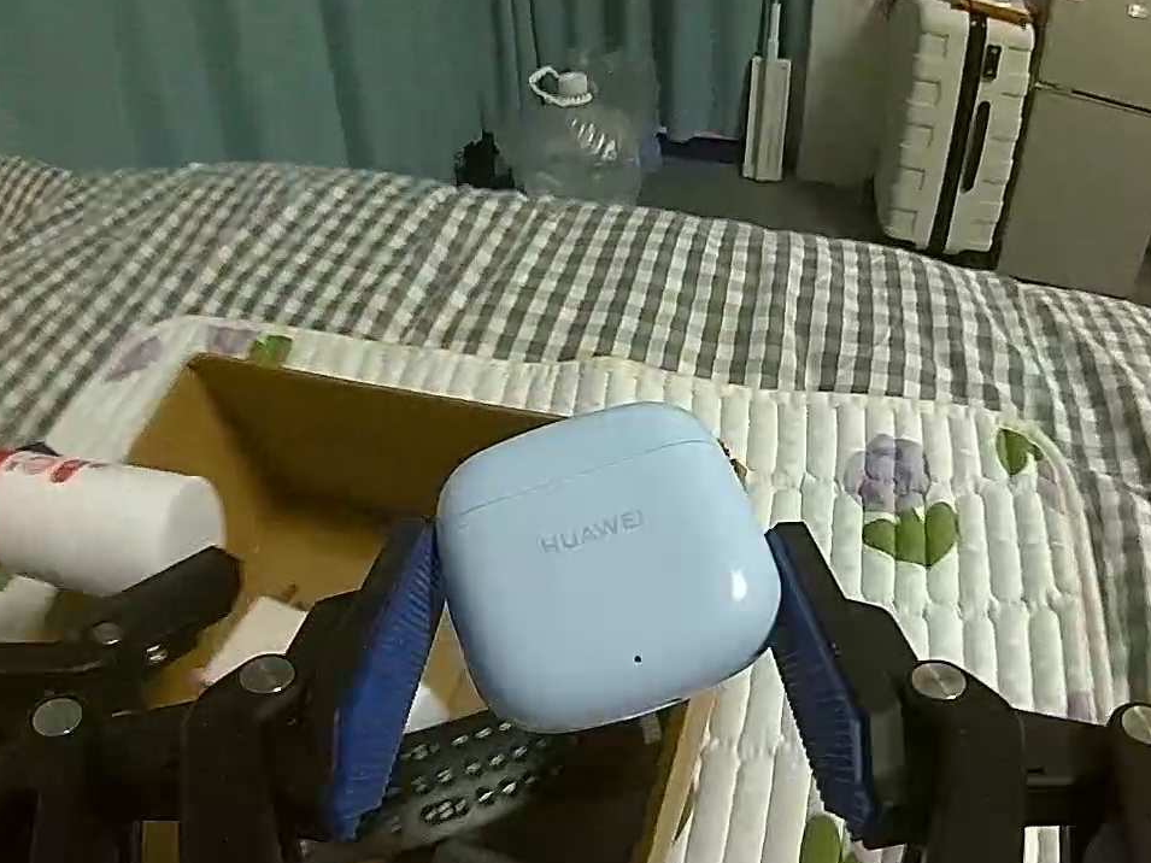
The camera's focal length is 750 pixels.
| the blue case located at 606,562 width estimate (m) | 0.045 |
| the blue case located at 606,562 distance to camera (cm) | 9.7 |
